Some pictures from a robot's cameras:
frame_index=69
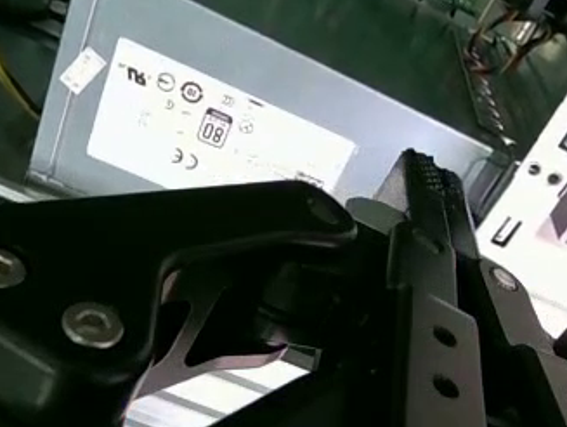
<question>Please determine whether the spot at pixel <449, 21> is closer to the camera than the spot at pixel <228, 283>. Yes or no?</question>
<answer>no</answer>
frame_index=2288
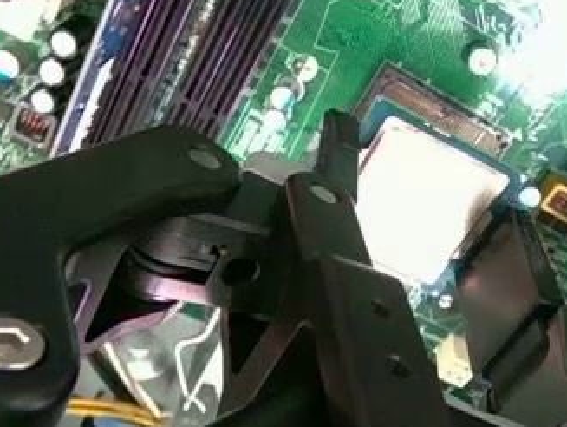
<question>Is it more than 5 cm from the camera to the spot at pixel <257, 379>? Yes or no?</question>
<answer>yes</answer>
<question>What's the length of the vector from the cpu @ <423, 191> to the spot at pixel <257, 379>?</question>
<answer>6.6 cm</answer>
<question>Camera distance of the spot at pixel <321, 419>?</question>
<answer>7.6 cm</answer>
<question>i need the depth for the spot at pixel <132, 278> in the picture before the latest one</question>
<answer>8.6 cm</answer>
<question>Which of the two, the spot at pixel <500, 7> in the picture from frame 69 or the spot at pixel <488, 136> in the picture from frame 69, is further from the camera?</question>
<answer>the spot at pixel <500, 7> in the picture from frame 69</answer>
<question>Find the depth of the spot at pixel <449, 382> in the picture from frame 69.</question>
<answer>8.2 cm</answer>
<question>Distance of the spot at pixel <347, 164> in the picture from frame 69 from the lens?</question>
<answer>22.2 cm</answer>
